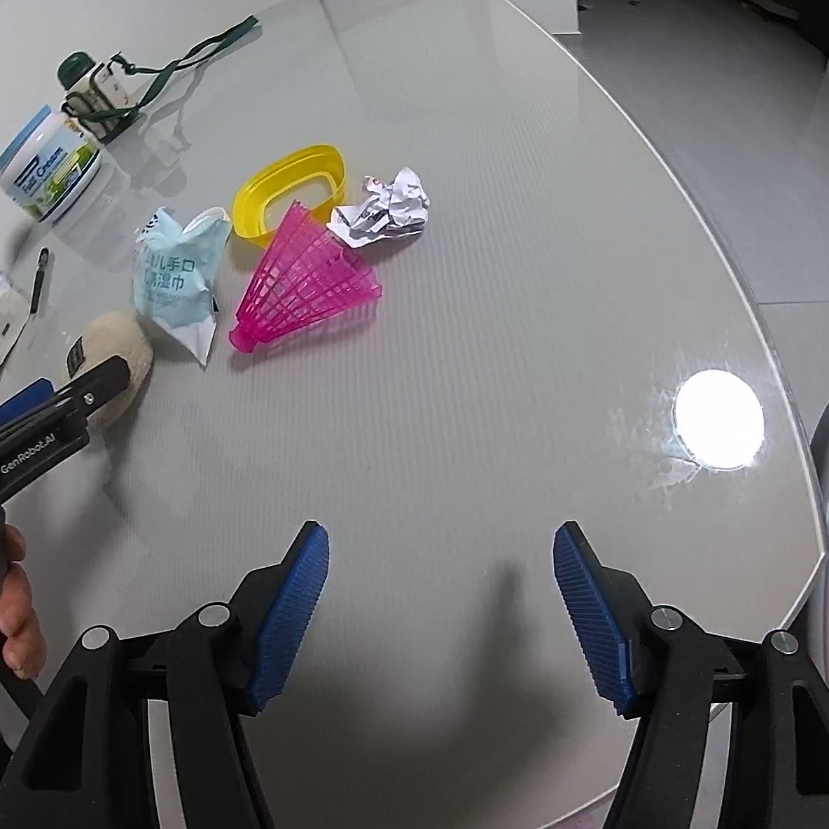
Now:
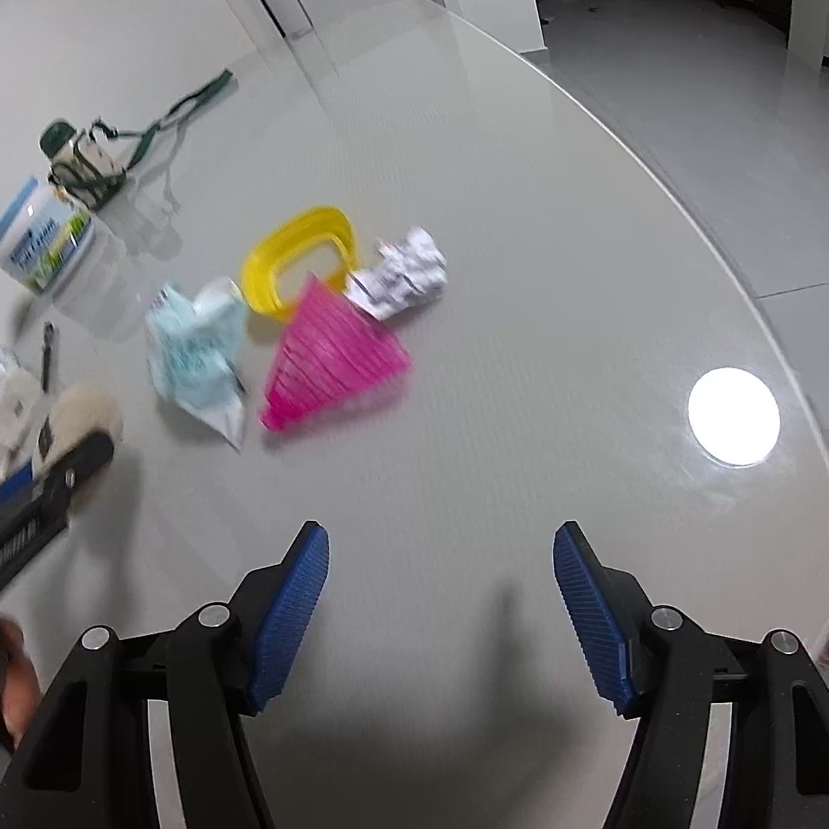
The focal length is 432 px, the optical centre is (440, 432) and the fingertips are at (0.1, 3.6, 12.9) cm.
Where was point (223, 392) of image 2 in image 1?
[197, 311]
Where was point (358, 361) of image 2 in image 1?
[330, 289]
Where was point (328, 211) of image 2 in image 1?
[324, 150]
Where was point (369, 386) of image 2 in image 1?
[339, 313]
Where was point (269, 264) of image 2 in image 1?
[262, 197]
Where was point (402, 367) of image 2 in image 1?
[373, 297]
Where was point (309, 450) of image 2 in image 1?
[275, 373]
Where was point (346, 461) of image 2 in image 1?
[307, 385]
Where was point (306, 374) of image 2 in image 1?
[280, 299]
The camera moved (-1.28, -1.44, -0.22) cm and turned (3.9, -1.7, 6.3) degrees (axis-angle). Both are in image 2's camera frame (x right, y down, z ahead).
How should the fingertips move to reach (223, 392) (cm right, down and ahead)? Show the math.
Match in image 1: (197, 311)
Lens distortion: too large to triangulate
Depth ≈ 19.3 cm
Right of the camera ≈ -10.7 cm
Down from the camera ≈ -2.0 cm
From the fingertips = (right, down, depth) − fingertips = (-10.7, -2.0, 19.3) − (0.1, 3.6, 12.9) = (-10.8, -5.6, 6.4) cm
Would closing now pinch that exact spot? no
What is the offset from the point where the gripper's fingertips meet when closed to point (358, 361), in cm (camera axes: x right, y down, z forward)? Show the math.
Match in image 1: (330, 289)
Lens distortion: too large to triangulate
Depth ≈ 17.0 cm
Right of the camera = (x − centre x) × depth ÷ focal length = (358 − 440) × 17.0 ÷ 432 = -3.2 cm
Down from the camera = (y − centre y) × depth ÷ focal length = (361 − 432) × 17.0 ÷ 432 = -2.8 cm
From the fingertips = (right, down, depth) − fingertips = (-3.2, -2.8, 17.0) − (0.1, 3.6, 12.9) = (-3.3, -6.4, 4.1) cm
Would closing now pinch that exact spot? no
